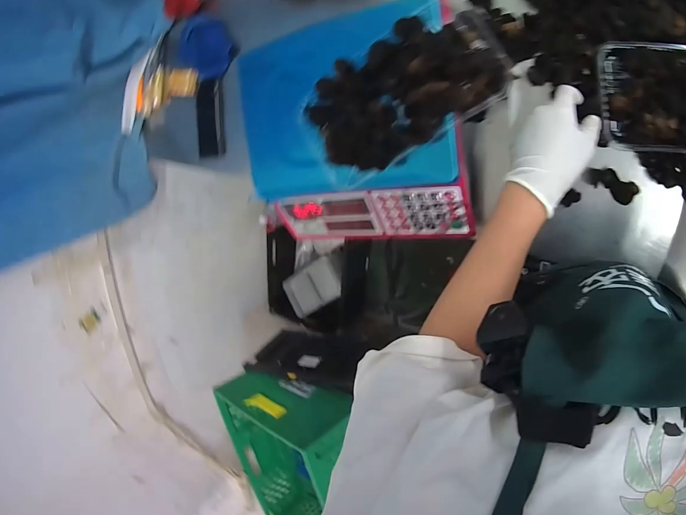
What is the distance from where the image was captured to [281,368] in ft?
3.226

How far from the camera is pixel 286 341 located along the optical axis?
1074 mm

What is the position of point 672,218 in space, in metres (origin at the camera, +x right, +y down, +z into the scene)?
(0.418, -0.056, 0.322)

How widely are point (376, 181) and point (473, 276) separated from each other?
18.4 centimetres

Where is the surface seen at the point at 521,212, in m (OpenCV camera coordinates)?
(0.149, -0.039, 0.279)

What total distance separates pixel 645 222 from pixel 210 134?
2.459 ft

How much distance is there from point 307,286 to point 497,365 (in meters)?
1.355

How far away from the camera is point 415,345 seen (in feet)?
1.029

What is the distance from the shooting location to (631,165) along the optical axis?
1.117ft

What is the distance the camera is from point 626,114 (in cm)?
28.4

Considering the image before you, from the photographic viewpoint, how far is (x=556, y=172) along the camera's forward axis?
0.268m

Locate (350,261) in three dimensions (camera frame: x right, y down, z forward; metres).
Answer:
(0.028, 0.016, 1.311)

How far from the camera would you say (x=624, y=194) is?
35.3 cm

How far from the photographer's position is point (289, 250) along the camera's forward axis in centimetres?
165.4

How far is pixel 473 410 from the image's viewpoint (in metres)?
0.199
